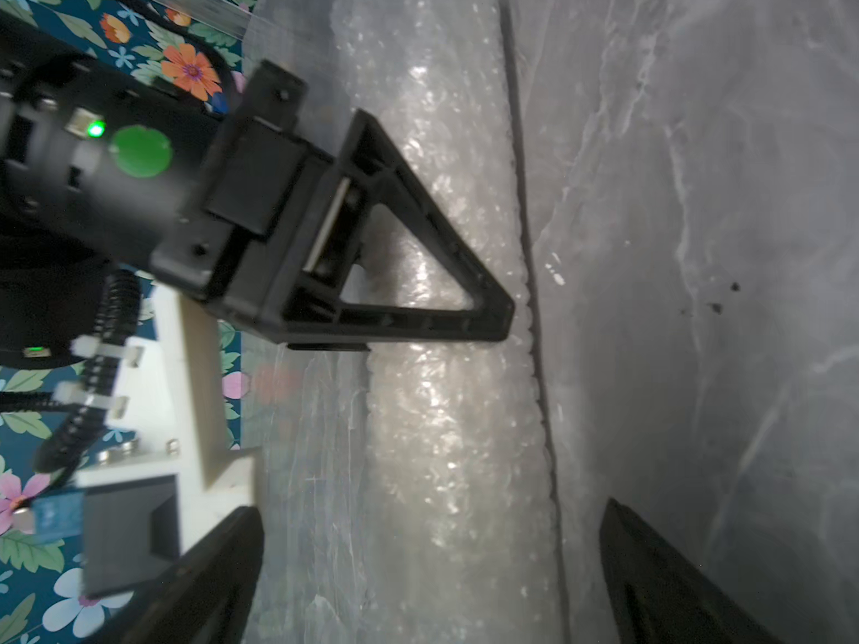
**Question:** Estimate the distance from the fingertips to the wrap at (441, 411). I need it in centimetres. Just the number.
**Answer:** 5

